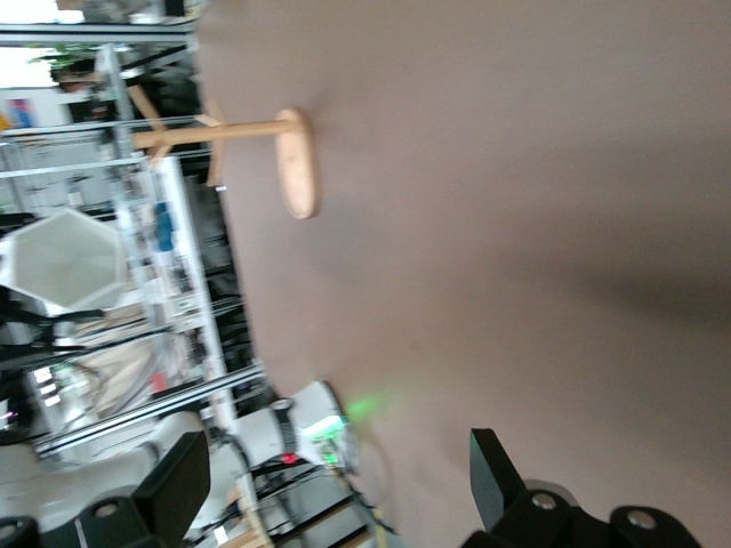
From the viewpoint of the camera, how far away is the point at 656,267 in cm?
34.7

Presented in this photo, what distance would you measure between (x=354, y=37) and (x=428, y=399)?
0.556 metres

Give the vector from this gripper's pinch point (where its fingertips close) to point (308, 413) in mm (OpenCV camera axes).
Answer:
(-131, 270, 890)

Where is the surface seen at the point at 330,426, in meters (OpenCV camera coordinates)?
(-0.090, 0.360, 1.054)

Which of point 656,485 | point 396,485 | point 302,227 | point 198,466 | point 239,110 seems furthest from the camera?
point 239,110

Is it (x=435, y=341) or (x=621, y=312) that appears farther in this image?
(x=435, y=341)

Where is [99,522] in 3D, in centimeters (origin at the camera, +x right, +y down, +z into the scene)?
(-6.1, 5.6, 9.9)

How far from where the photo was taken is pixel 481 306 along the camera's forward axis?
539 mm

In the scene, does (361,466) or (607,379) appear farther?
(361,466)

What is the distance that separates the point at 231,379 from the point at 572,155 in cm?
161.3

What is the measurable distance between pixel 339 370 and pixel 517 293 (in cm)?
61.3

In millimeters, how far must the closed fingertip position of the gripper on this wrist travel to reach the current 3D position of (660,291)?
308

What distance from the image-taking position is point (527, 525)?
0.095 metres

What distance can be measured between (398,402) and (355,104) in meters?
0.513

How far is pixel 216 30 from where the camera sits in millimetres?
1166

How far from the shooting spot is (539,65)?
0.389 metres

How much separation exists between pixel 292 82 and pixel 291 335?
0.695m

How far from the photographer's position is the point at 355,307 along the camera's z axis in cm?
85.4

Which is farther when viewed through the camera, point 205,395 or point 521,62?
point 205,395

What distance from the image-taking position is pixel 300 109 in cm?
83.8

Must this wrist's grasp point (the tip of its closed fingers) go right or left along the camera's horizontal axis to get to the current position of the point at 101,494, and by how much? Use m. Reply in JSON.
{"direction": "left", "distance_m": 0.409}

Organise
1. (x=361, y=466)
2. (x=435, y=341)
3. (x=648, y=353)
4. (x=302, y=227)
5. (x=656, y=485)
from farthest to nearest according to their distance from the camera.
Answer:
(x=361, y=466)
(x=302, y=227)
(x=435, y=341)
(x=656, y=485)
(x=648, y=353)

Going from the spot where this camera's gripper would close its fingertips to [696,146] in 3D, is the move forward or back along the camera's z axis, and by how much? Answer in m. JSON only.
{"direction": "forward", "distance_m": 0.139}

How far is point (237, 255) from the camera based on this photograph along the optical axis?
1.633 meters

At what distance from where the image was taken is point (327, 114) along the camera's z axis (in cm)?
75.9

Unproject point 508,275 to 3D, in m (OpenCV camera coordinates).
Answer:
(0.155, 0.000, 0.487)

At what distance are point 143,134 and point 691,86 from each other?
759 mm
